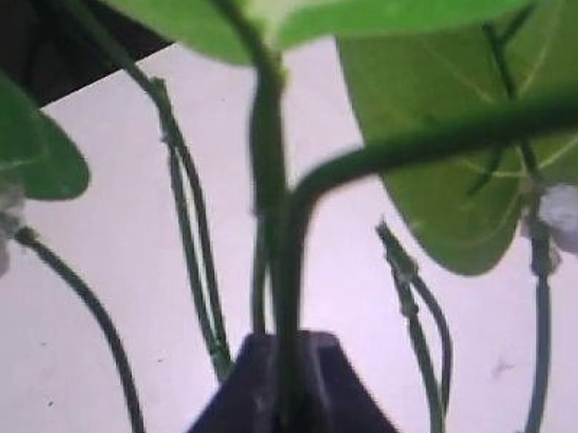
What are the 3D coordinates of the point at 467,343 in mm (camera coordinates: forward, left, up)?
(388, -96, -69)

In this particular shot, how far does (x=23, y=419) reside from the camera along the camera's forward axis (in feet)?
1.419

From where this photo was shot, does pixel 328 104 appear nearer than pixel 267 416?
No

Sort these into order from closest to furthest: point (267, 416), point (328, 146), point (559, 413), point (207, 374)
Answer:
point (267, 416)
point (559, 413)
point (207, 374)
point (328, 146)

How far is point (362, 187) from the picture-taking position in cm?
49.7

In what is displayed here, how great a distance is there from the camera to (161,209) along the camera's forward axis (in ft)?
1.774

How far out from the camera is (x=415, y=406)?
0.370 metres

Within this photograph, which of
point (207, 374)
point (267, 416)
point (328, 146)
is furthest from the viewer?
point (328, 146)

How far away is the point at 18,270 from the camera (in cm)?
53.5

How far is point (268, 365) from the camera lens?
102 millimetres

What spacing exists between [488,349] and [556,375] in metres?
0.036

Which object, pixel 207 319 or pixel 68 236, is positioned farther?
pixel 68 236

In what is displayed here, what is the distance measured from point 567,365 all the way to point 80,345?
0.954 feet

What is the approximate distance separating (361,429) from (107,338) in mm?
398

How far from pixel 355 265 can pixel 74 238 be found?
226 millimetres

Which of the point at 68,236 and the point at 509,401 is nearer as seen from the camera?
the point at 509,401

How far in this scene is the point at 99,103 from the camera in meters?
0.681

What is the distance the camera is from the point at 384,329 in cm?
40.8

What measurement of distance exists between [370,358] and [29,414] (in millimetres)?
206

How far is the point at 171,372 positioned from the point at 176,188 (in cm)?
17.1

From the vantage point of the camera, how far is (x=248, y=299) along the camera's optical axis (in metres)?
0.452

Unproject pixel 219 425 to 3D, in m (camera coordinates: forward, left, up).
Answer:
(0.087, 0.008, -0.025)

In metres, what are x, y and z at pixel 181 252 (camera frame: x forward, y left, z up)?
(0.499, 0.075, -0.025)
